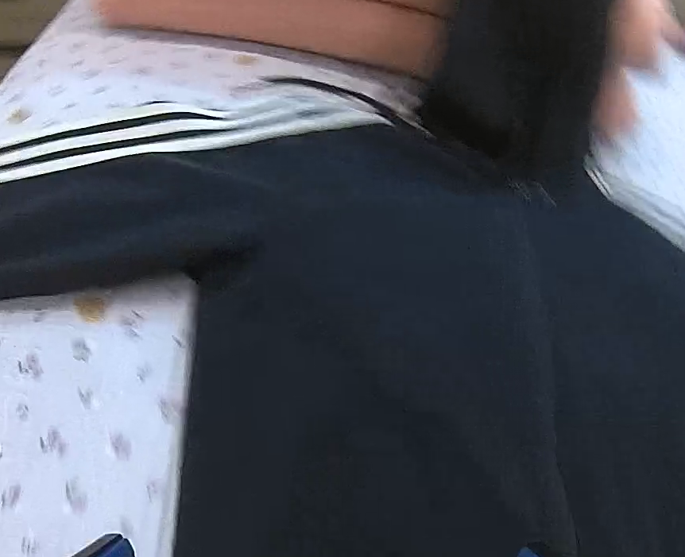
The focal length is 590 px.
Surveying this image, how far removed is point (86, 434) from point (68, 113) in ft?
0.997

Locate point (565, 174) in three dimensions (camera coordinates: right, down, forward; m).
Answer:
(0.210, -0.106, 0.535)

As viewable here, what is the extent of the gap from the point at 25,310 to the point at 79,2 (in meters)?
0.463

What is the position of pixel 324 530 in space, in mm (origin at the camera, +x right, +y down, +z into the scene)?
(-10, 143, 317)

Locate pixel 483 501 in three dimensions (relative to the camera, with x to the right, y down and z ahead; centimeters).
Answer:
(9.1, 13.9, 34.9)

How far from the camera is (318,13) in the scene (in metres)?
0.565

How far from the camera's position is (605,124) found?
0.622m

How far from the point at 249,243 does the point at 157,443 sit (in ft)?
0.529

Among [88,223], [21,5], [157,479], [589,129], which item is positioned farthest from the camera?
[21,5]

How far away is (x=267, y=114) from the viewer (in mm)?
522

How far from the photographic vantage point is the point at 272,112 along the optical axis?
52.6 cm

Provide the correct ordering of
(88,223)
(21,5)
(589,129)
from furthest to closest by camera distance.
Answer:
1. (21,5)
2. (589,129)
3. (88,223)

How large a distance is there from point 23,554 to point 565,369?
389mm

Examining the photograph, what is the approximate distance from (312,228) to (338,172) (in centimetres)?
7.0

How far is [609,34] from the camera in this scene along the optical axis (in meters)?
0.497

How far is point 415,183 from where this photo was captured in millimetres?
492

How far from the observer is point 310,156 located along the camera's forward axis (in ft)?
1.614

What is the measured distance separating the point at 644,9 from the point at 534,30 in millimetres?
154

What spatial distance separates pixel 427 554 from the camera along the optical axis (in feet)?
1.052

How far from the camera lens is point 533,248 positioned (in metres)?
0.481

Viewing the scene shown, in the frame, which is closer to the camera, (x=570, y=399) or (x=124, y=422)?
(x=124, y=422)

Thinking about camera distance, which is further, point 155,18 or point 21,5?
point 21,5

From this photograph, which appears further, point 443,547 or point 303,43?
point 303,43
